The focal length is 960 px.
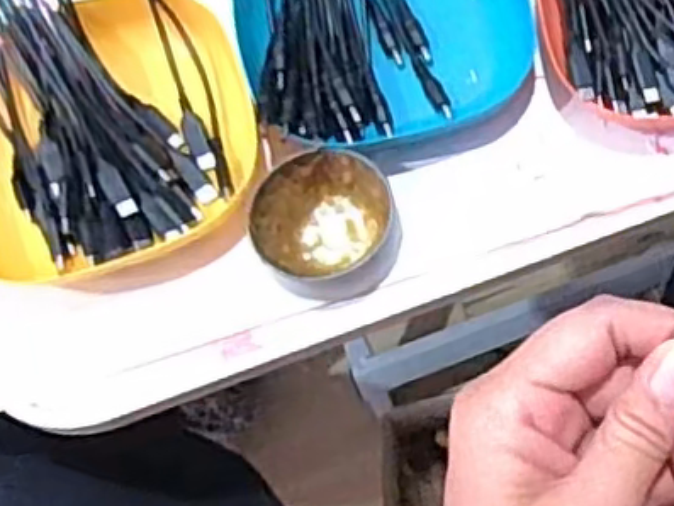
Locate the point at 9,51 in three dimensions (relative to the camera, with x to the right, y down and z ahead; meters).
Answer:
(-0.145, -0.096, 0.508)

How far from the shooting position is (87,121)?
1.623ft

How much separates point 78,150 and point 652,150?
0.880ft

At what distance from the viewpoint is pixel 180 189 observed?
1.571 ft

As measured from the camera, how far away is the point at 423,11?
19.62 inches

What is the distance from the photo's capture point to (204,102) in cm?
49.9

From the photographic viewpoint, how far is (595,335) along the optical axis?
0.860 feet

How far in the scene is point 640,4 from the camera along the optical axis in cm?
44.5

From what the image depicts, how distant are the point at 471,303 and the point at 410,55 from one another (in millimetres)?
529

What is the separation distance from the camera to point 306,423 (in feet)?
3.170

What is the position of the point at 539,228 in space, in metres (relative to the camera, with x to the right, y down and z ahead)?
(0.096, -0.012, 0.443)

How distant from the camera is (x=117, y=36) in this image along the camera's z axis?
516 mm

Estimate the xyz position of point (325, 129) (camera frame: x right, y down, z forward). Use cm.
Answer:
(-0.1, -5.7, 46.1)

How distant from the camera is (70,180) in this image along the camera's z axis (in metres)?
0.486
